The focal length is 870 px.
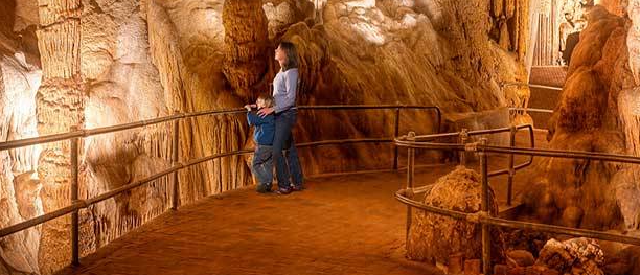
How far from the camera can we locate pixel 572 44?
23357 mm

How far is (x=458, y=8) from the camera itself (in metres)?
23.6

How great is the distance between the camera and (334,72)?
700 inches

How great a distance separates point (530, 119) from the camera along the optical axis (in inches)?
879

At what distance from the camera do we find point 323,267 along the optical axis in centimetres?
636

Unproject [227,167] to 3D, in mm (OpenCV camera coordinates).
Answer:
(-1602, 525, 15034)

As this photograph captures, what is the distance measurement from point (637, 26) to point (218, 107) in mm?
8045

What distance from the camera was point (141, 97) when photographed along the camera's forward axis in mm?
16709

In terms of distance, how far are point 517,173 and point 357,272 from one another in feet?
25.3

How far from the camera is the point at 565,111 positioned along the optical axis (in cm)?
1106

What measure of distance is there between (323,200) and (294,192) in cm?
54

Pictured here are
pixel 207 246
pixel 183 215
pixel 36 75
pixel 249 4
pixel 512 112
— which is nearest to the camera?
pixel 207 246

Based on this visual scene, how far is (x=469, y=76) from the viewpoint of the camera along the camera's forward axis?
22.8m

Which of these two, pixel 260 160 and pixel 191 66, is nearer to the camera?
pixel 260 160

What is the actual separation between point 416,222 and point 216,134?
8619 mm

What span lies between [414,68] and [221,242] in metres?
13.9

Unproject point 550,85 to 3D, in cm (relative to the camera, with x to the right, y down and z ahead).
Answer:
(618, -141, 2384)

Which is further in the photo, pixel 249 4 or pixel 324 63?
pixel 324 63

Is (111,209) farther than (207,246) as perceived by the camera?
Yes

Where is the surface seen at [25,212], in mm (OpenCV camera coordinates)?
(-5570, 1430, 16242)

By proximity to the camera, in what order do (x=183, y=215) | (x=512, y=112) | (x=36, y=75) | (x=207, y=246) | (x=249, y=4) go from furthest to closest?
(x=512, y=112) > (x=36, y=75) > (x=249, y=4) > (x=183, y=215) > (x=207, y=246)

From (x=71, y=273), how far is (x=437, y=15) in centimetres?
1743

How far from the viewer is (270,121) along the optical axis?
9366 millimetres
